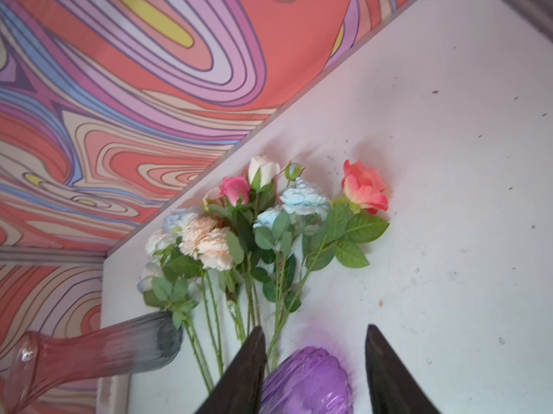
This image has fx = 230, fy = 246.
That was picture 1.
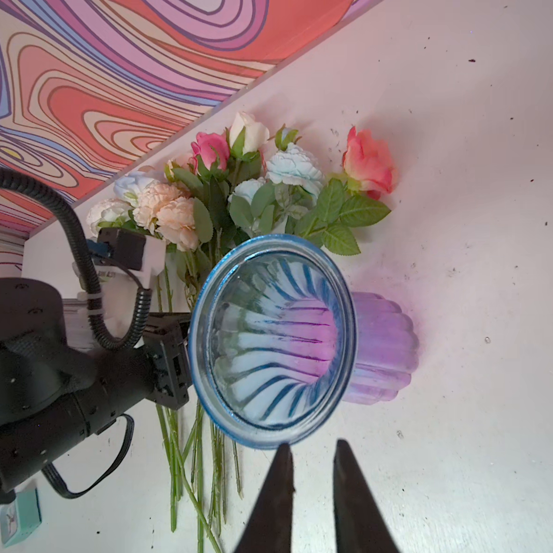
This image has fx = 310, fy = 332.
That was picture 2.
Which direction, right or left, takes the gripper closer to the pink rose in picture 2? right
